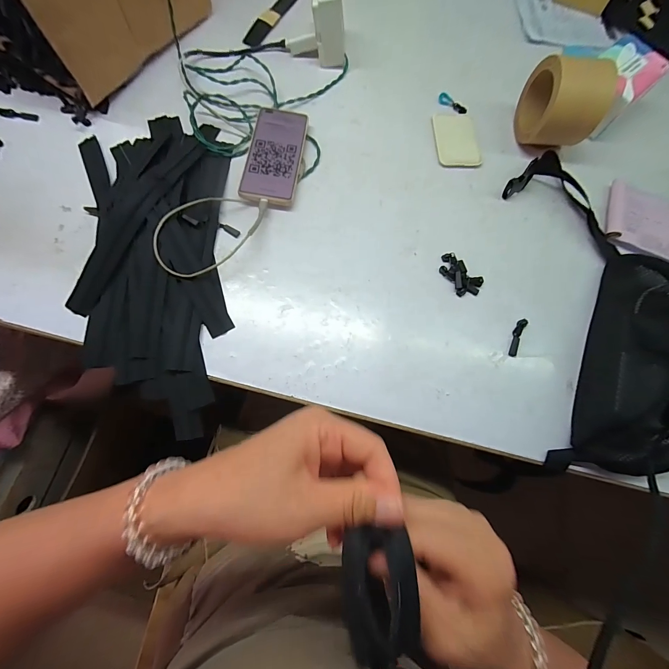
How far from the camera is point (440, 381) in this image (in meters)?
0.384

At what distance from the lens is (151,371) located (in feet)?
1.208

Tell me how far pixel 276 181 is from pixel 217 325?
0.219 m

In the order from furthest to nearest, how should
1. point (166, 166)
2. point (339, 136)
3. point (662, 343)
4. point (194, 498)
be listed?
point (339, 136)
point (166, 166)
point (662, 343)
point (194, 498)

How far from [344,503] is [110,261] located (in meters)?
0.404

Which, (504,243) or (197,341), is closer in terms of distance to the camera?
(197,341)

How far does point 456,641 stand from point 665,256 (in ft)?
1.843

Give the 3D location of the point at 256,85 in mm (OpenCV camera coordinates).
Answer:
(-126, -402, 505)

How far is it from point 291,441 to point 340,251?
1.019 feet

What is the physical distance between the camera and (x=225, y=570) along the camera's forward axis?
1.080 ft

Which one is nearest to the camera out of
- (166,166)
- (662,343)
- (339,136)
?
(662,343)

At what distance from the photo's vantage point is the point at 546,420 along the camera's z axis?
37.4 cm

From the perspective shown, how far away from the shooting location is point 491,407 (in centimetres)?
37.8

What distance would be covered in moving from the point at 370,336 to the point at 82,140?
51.1cm

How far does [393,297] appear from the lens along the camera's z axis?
0.413 m

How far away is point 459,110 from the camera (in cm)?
51.3

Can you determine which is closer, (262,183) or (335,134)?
(262,183)

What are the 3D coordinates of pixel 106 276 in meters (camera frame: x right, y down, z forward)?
(-0.283, -0.072, 0.389)

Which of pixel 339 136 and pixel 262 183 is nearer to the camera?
pixel 262 183

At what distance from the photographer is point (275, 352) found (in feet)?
1.265

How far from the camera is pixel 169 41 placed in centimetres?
50.7

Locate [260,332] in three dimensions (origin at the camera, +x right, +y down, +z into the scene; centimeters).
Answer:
(-9.3, -0.2, 39.2)

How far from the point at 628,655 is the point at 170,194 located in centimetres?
119.2
